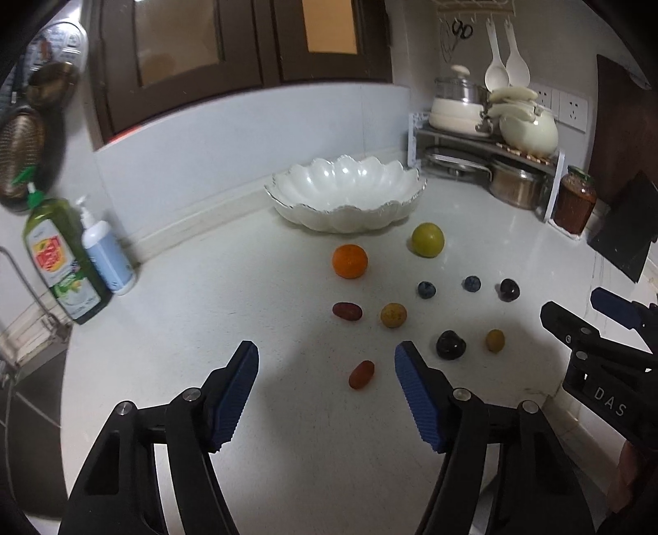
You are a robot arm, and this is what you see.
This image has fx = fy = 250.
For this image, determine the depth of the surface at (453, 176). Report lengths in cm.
60.7

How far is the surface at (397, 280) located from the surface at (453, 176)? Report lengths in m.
0.493

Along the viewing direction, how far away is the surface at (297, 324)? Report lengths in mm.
273

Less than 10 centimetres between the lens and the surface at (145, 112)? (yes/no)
no

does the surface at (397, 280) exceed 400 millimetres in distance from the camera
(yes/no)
no

